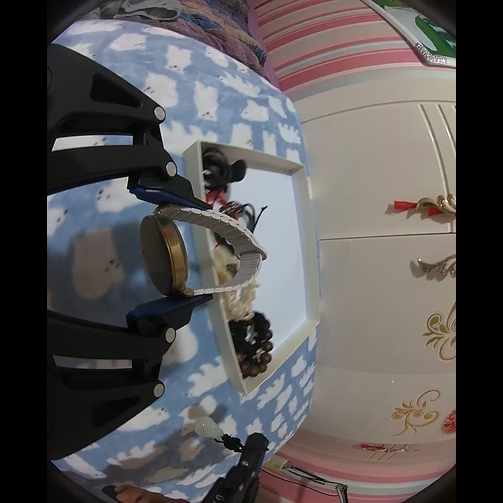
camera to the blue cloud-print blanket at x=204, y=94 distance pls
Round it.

About 8 in

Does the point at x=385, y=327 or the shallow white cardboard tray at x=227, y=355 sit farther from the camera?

The point at x=385, y=327

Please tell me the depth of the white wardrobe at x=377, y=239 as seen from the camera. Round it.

About 14 in

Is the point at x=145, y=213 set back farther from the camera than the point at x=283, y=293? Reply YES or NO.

NO

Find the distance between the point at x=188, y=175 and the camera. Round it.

About 7 in

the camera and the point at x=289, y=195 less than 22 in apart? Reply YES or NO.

YES

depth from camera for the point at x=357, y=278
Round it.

About 16 in

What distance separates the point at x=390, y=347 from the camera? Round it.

About 14 in

